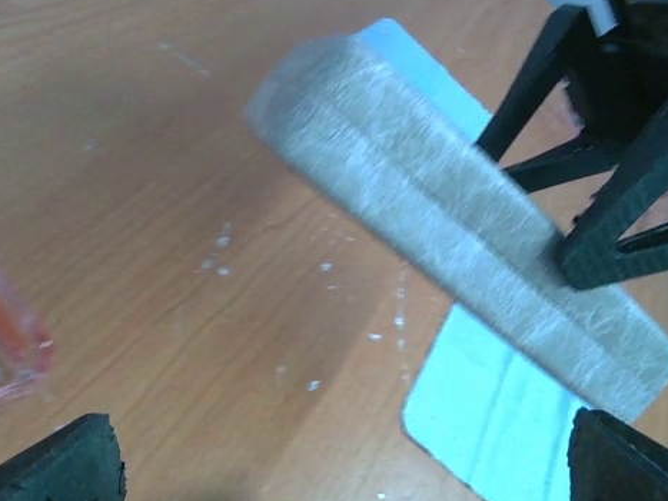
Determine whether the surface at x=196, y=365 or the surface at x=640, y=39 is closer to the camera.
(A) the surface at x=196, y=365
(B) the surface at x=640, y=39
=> B
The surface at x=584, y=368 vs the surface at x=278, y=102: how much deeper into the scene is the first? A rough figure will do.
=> 4 cm.
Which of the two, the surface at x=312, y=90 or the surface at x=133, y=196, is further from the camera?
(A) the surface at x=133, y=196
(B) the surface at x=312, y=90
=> A
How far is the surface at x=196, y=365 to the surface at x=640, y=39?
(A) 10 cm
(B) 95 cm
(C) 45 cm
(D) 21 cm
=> D
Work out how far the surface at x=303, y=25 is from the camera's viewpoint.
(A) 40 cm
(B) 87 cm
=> A
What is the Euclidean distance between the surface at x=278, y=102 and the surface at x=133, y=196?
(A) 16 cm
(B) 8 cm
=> A
